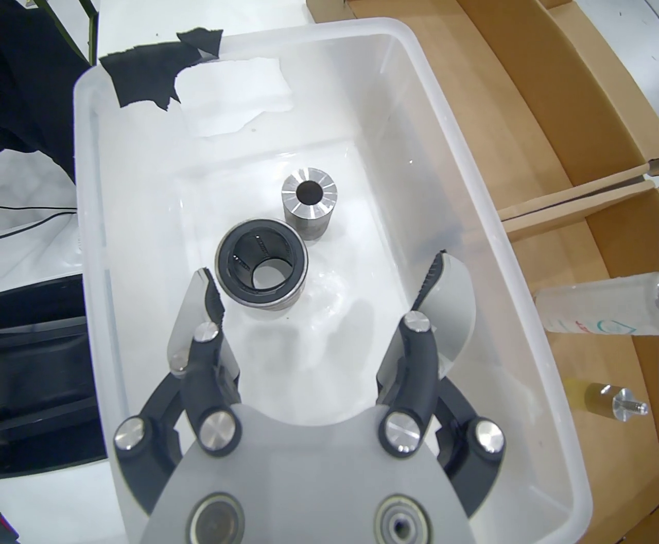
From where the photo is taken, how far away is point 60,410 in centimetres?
44.6

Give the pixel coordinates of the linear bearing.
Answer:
[262,265]

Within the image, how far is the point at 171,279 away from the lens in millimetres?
193

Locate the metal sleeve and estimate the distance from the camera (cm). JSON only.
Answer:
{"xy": [308, 209], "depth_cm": 16.2}

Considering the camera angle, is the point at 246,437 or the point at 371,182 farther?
the point at 371,182

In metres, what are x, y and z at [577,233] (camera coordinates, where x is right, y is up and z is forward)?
(0.258, 0.026, 0.228)

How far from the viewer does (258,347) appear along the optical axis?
19.0 centimetres

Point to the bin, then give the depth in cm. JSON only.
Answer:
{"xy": [87, 216], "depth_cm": 11.3}

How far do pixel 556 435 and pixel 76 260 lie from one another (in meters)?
0.627

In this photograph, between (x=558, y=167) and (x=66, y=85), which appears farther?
(x=66, y=85)

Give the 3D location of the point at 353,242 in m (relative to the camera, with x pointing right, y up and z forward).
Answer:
(0.028, 0.015, 0.211)

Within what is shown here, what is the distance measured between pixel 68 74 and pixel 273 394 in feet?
1.690

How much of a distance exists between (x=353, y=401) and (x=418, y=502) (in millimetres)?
152

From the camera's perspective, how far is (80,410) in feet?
1.507

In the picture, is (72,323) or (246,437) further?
(72,323)

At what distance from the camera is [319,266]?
206 millimetres

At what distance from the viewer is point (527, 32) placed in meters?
0.231

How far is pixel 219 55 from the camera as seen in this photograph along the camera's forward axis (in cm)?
13.2

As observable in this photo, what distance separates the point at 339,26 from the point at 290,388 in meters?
0.242

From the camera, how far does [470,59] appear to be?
0.879ft

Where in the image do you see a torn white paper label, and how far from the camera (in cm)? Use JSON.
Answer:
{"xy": [231, 103], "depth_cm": 16.3}
